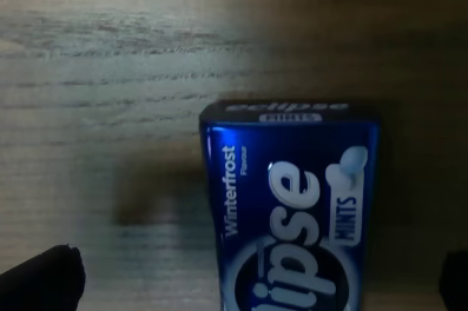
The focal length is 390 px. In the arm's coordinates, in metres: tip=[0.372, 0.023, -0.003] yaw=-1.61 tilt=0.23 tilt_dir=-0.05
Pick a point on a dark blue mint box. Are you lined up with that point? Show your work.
Dark blue mint box: pixel (289, 150)
Going straight down, the gripper lands at: (266, 249)
Error right in the image ≈ 0.004 m
Error up in the image ≈ 0.030 m
Image right, in the arm's axes = (cos(yaw), sin(yaw)) = (cos(-1.61), sin(-1.61)) = (-0.039, -0.999)
Image up, in the arm's axes = (-sin(yaw), cos(yaw)) = (0.999, -0.039)
Move = error right × image right + error up × image up = 0.004 × (-0.039, -0.999) + 0.030 × (0.999, -0.039) = (0.030, -0.005) m
Target = tip + move = (0.372, 0.023) + (0.030, -0.005) = (0.402, 0.018) m
Distance to move = √(0.030² + (-0.005)²) = 0.030 m
Lined up (within 0.02 m)? 0.030 ≥ 0.02, so no
